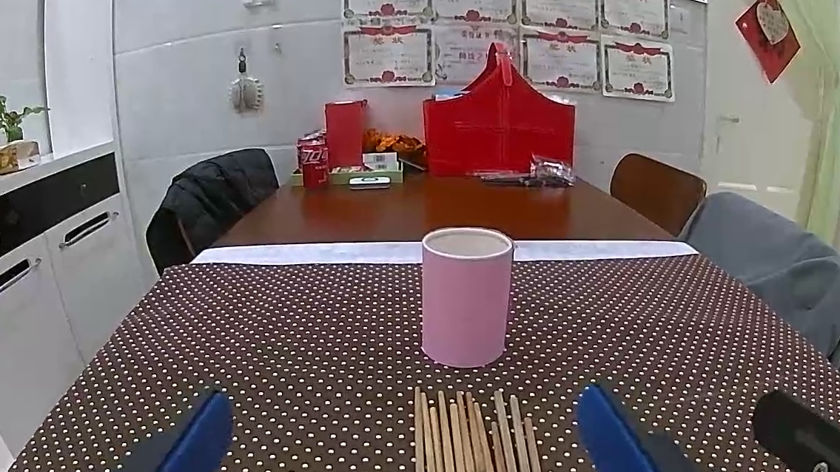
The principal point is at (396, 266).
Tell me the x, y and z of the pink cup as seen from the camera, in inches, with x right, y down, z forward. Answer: (1.9, -0.1, 14.5)
